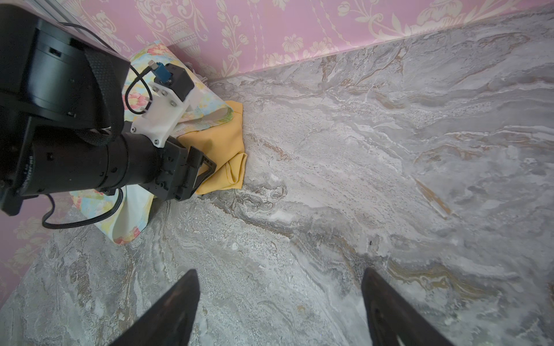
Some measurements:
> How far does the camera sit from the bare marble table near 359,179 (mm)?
268
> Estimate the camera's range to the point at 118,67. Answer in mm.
157
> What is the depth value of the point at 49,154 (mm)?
148
